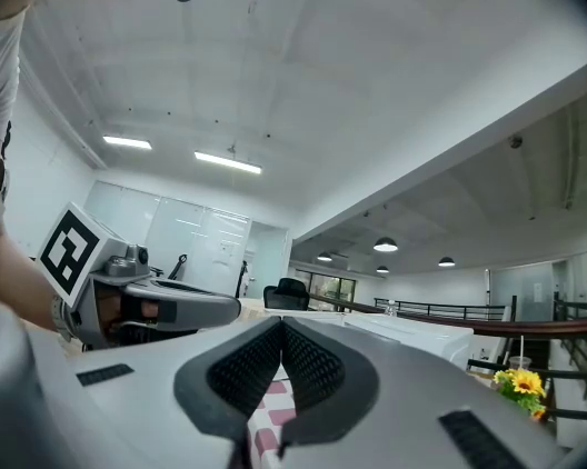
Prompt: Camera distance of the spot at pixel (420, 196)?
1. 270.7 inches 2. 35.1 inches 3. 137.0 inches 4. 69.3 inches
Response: 3.

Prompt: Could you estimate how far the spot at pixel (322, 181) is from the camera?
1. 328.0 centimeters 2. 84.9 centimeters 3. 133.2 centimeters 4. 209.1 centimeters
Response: 1.

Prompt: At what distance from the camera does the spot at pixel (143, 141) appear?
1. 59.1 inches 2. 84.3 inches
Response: 2.

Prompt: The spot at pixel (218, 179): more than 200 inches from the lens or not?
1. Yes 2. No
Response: 2.

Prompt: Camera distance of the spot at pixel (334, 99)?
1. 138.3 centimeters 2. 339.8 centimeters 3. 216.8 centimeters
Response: 3.

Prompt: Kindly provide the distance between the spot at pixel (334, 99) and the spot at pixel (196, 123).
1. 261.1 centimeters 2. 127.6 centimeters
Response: 1.

